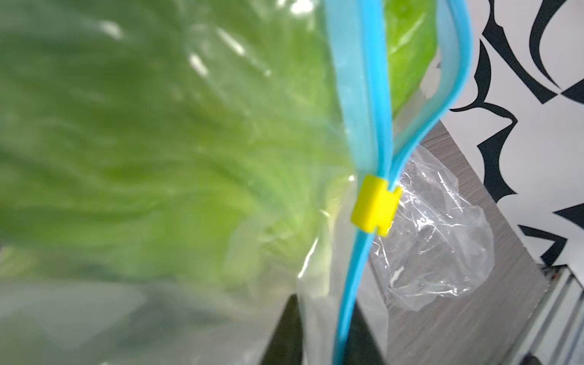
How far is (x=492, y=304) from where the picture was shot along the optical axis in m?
0.353

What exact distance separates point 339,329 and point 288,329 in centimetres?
1.6

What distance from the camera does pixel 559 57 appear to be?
34.7 centimetres

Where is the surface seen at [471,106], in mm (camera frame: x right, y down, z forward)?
(370, -146, 481)

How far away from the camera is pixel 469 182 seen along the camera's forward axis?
17.52 inches

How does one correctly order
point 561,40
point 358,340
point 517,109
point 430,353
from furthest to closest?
point 517,109
point 561,40
point 430,353
point 358,340

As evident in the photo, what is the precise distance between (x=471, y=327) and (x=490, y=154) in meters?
0.322

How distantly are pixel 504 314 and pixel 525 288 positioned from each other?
0.252 ft

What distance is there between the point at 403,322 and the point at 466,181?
28.4 centimetres

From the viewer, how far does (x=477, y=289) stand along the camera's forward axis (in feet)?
1.165

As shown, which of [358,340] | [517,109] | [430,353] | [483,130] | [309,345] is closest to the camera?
[358,340]

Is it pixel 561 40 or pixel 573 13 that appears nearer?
pixel 573 13

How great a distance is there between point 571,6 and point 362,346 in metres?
0.547

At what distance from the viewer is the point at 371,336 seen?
7.4 centimetres

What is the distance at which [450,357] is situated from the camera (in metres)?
0.304

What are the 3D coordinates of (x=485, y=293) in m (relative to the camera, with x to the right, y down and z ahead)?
(0.285, 0.153, 0.357)

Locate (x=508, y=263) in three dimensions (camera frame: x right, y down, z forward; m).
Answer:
(0.358, 0.125, 0.395)

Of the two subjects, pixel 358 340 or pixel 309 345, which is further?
pixel 309 345

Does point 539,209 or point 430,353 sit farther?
point 539,209

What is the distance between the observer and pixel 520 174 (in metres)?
0.444

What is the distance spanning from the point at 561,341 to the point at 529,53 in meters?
0.430

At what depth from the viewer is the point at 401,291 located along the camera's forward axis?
0.313 m

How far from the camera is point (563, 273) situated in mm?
421
